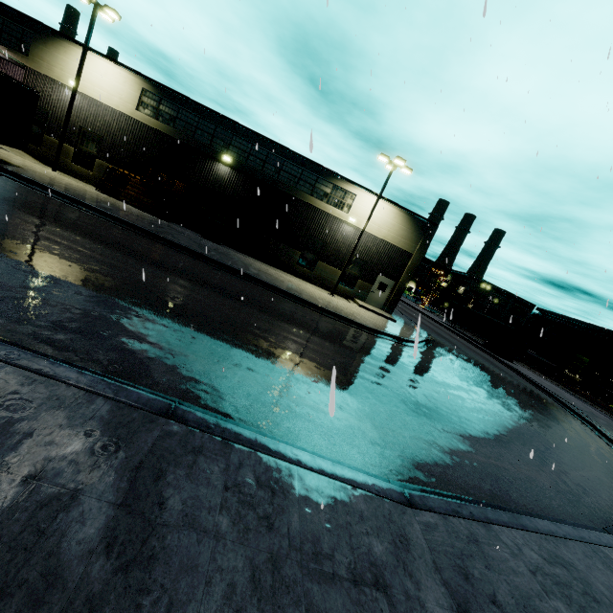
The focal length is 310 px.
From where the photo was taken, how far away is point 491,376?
2088 centimetres

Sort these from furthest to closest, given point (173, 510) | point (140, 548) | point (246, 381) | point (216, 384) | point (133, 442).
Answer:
point (246, 381), point (216, 384), point (133, 442), point (173, 510), point (140, 548)

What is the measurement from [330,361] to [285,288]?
728cm

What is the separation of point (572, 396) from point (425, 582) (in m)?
38.9

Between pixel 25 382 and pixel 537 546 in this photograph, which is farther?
pixel 537 546

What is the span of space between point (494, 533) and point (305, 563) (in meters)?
3.58

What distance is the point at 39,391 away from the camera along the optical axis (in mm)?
3471

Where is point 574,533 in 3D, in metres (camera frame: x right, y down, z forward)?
(5.09, 4.30, 5.82)

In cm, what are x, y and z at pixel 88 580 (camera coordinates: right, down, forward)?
(-154, 194, 217)

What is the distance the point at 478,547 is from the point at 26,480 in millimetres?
5436

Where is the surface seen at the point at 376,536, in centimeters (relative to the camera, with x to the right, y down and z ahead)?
(85, 277, 369)

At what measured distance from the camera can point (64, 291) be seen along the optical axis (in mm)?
6336

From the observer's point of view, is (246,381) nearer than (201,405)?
No

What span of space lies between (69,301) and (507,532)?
884cm

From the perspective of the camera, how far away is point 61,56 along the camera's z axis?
19.7 m

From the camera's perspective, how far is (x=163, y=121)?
20969 millimetres

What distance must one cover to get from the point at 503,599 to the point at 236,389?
466cm

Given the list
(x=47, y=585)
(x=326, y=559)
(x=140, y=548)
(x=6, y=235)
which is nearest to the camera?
(x=47, y=585)

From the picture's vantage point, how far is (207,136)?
21312 mm

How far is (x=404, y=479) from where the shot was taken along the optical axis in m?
5.52

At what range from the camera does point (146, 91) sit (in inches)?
807

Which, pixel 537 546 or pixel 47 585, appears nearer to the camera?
pixel 47 585

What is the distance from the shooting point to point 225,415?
194 inches
